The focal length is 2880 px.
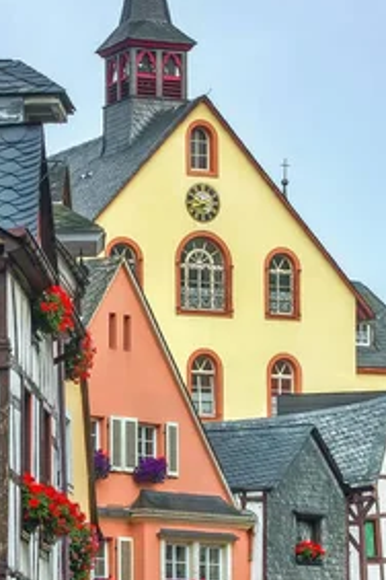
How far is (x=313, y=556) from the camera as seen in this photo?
5957 cm

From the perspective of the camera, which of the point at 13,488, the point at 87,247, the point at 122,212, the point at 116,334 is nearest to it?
the point at 13,488

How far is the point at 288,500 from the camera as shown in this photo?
59.4 m

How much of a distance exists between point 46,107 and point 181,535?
90.2 ft

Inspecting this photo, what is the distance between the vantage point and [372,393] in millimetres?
71053

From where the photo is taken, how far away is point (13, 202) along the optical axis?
26329mm

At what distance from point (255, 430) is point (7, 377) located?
36507 mm

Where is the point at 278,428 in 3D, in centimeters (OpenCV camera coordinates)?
(182, 295, 6127)

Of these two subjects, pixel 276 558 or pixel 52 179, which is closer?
pixel 52 179

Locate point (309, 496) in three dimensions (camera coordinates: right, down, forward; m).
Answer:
(2.42, 4.30, 59.91)

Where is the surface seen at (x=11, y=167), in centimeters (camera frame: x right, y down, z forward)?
(-171, -115, 2712)

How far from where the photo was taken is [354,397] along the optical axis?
71.7 metres

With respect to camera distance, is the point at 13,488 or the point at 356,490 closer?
the point at 13,488

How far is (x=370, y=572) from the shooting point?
6133cm

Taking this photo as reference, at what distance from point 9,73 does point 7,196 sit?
3474 millimetres

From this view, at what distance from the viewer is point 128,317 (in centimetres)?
5474

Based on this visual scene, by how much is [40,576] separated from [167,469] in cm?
2718

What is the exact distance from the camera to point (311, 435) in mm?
60469

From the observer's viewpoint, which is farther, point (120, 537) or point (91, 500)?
point (120, 537)

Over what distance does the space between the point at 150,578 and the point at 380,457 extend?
27.6 feet

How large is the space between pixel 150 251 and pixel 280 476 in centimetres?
2117

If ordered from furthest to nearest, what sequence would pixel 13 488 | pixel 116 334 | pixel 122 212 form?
pixel 122 212 → pixel 116 334 → pixel 13 488

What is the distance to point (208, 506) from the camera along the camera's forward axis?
56.6 meters
